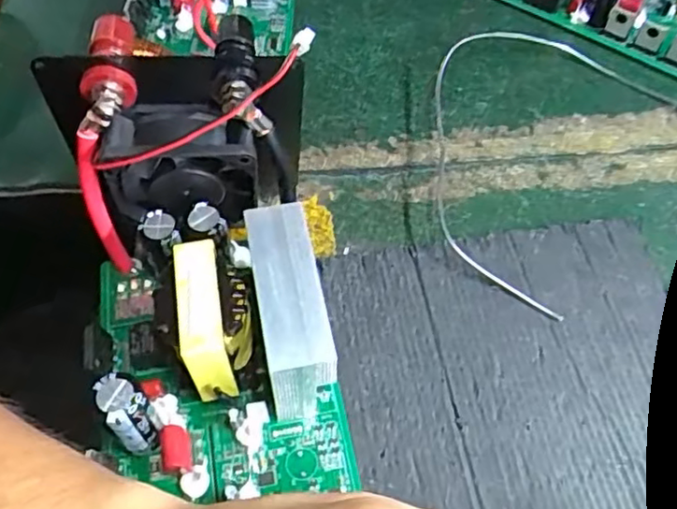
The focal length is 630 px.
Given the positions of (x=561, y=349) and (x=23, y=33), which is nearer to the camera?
(x=561, y=349)

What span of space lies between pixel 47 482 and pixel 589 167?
28.8cm

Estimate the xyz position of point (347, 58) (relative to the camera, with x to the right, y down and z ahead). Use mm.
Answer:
(5, -118, 380)

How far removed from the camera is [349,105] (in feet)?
1.182

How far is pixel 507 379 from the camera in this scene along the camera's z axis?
0.878 ft

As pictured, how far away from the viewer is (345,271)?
0.296 m

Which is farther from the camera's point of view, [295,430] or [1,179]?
[1,179]

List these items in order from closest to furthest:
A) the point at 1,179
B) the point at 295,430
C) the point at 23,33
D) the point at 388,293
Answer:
the point at 295,430 → the point at 388,293 → the point at 1,179 → the point at 23,33

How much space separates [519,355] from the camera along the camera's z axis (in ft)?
0.894

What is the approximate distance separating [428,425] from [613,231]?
132 millimetres

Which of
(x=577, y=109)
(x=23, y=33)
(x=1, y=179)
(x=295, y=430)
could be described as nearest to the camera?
(x=295, y=430)

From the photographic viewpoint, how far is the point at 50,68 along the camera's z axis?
228 mm

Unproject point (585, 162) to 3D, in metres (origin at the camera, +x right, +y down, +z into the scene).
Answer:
(0.132, -0.049, 0.337)

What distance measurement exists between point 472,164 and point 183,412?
192 millimetres

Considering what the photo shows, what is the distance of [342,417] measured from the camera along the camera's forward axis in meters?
0.256

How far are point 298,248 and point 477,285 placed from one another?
9.8cm

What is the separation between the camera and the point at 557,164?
1.100ft

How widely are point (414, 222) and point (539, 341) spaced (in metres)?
0.083

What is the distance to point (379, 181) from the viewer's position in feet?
1.078

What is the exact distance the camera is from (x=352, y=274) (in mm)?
295

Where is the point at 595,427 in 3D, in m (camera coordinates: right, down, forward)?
(0.104, 0.070, 0.257)

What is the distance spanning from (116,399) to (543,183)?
0.231 meters
